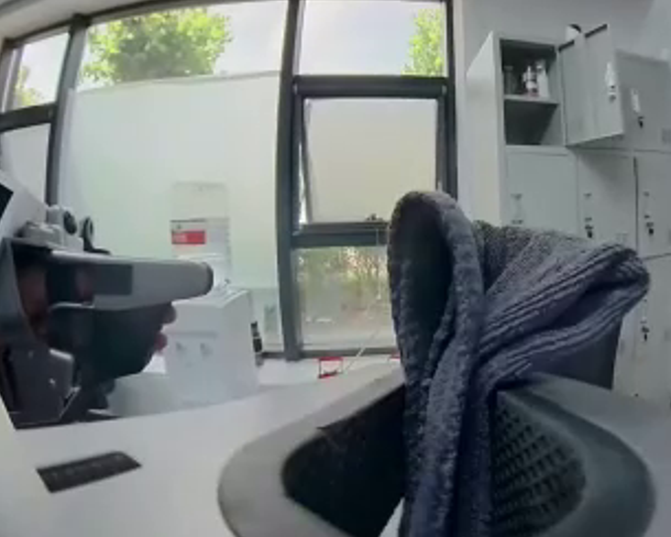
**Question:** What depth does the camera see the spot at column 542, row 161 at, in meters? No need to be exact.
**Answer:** 1.01 m

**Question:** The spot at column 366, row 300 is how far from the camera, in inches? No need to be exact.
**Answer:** 80 in

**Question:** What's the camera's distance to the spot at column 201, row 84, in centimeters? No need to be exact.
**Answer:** 193 cm

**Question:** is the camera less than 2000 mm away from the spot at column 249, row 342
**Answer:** yes

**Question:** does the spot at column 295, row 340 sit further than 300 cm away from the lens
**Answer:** no

